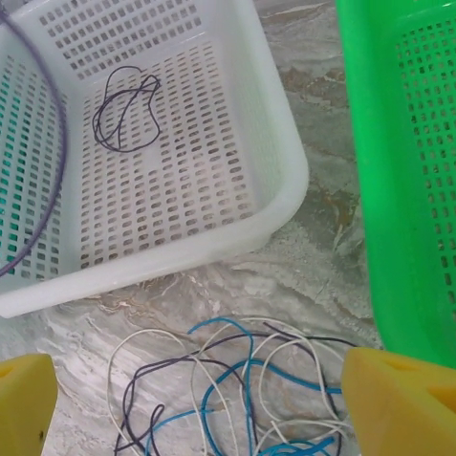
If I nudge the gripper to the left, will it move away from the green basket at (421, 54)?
yep
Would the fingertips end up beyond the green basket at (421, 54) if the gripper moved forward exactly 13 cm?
nope
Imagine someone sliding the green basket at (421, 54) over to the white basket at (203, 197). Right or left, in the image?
left
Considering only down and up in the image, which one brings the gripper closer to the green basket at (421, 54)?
up
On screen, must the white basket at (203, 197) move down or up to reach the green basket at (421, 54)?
up
